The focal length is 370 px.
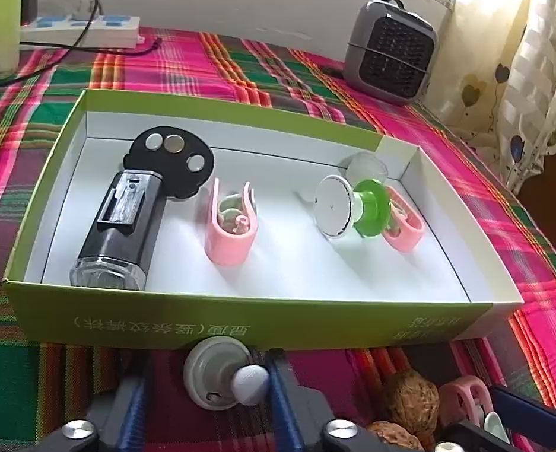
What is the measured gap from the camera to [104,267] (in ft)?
0.38

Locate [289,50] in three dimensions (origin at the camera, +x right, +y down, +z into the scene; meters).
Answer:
(0.028, -0.274, 0.526)

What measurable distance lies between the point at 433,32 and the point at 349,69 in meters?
0.14

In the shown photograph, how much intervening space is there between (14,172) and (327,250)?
18.0 cm

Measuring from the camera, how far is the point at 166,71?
1.055 ft

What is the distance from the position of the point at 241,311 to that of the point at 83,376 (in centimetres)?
6.1

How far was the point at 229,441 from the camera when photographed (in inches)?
4.28

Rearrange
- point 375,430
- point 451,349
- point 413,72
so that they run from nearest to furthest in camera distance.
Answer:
point 375,430, point 451,349, point 413,72

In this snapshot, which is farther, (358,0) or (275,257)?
(358,0)

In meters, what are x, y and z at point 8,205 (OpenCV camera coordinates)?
(-0.133, -0.014, 0.147)

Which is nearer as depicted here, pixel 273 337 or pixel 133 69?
pixel 273 337

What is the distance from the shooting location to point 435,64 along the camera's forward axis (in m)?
0.71

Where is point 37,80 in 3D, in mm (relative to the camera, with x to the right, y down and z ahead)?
(-201, -136, 252)

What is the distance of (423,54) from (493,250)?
0.34 m

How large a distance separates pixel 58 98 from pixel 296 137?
0.600 feet

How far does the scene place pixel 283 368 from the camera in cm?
10.5

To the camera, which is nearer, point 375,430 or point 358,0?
point 375,430

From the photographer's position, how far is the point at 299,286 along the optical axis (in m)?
0.17

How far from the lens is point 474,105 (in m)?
0.69

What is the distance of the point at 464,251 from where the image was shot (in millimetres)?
220

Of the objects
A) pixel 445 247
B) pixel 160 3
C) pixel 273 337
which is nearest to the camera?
pixel 273 337

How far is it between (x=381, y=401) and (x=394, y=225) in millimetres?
111

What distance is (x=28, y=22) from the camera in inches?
12.15
